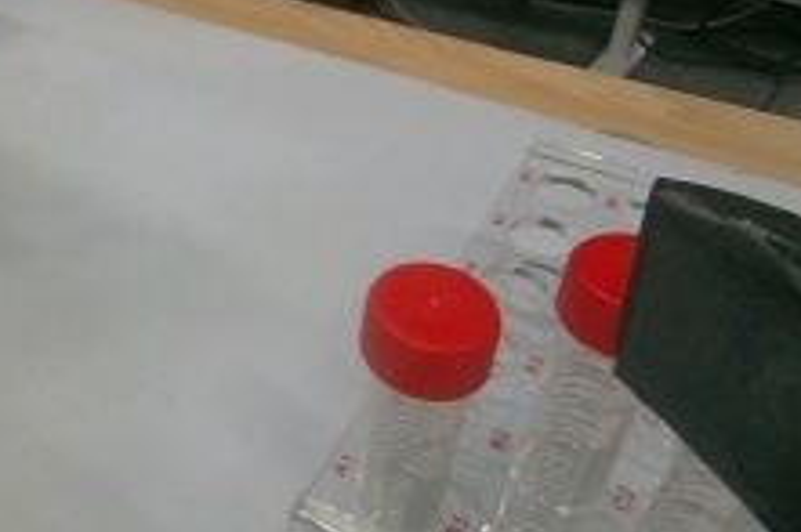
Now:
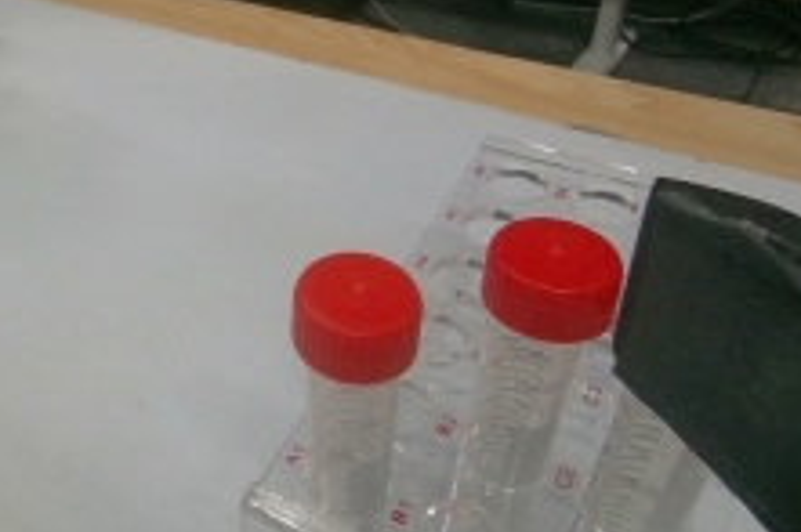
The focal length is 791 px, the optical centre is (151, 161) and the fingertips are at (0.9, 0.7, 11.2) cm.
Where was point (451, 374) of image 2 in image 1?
[500, 386]
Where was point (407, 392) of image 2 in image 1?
[456, 403]
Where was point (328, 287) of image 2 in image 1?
[402, 299]
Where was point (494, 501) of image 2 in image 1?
[549, 520]
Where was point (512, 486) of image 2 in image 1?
[568, 506]
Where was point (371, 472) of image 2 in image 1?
[429, 488]
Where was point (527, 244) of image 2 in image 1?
[605, 260]
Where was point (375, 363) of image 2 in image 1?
[451, 379]
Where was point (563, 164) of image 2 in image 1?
[609, 172]
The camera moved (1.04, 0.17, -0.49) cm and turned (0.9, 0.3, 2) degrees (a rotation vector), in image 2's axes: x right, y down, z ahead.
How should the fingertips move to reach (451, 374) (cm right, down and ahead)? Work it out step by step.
In image 1: (500, 386)
Lens distortion: small
Corrected for the turn = (500, 386) rotated by (-0.9, -0.3, -2) degrees = (504, 387)
Disparity in x = 504 − 451 = 53 px
Pixels from centre = 504 − 151 = 353 px
Depth = (focal length × move right − pixels from centre × move ahead) ÷ disparity = (791 × 1.04 − 353 × (-0.49)) ÷ 53 = (822.64 − (-172.97)) ÷ 53 = 995.61 ÷ 53 = 18.8 cm
Right of the camera = (x − centre x) × depth ÷ focal length = (451 − 151) × 18.8 ÷ 791 = 7.1 cm
Down from the camera = (y − centre y) × depth ÷ focal length = (374 − 161) × 18.8 ÷ 791 = 5.1 cm
Offset = (right, down, depth) − fingertips = (7.1, 5.1, 18.8) − (0.9, 0.7, 11.2) = (6.2, 4.4, 7.6) cm
Between the fingers? no
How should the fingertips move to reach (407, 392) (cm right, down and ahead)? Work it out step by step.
In image 1: (456, 403)
Lens distortion: small
Corrected for the turn = (456, 403) rotated by (-0.9, -0.3, -2) degrees = (461, 405)
Disparity in x = 461 − 407 = 54 px
Pixels from centre = 461 − 151 = 310 px
Depth = (focal length × move right − pixels from centre × move ahead) ÷ disparity = (791 × 1.04 − 310 × (-0.49)) ÷ 54 = (822.64 − (-151.9)) ÷ 54 = 974.54 ÷ 54 = 18.0 cm
Right of the camera = (x − centre x) × depth ÷ focal length = (407 − 151) × 18.0 ÷ 791 = 5.8 cm
Down from the camera = (y − centre y) × depth ÷ focal length = (392 − 161) × 18.0 ÷ 791 = 5.3 cm
Offset = (right, down, depth) − fingertips = (5.8, 5.3, 18.0) − (0.9, 0.7, 11.2) = (4.9, 4.6, 6.8) cm
Between the fingers? no
